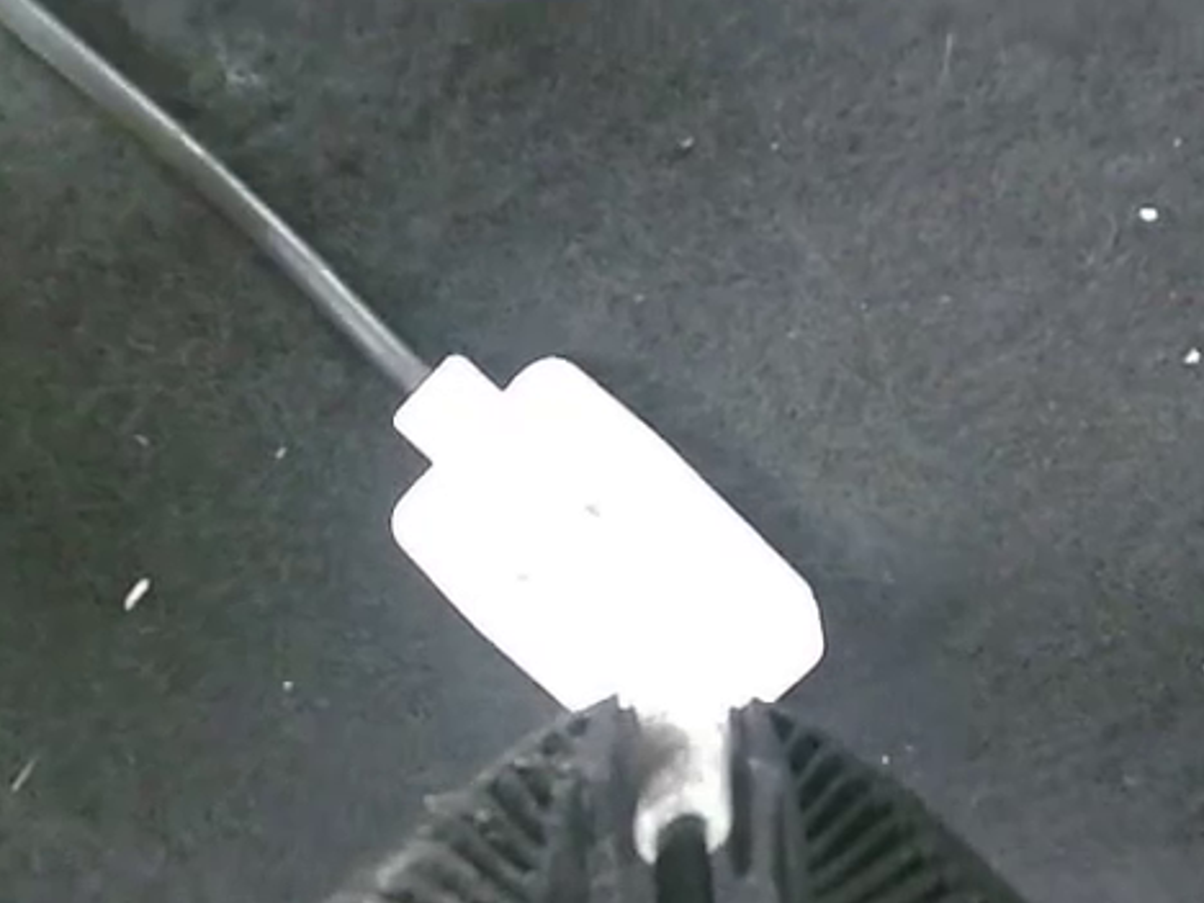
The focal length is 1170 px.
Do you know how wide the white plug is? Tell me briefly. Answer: 1.3 in or so.
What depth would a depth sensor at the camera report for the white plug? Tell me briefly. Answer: Approximately 5.4 in.
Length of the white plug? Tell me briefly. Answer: Estimated 2.1 in.
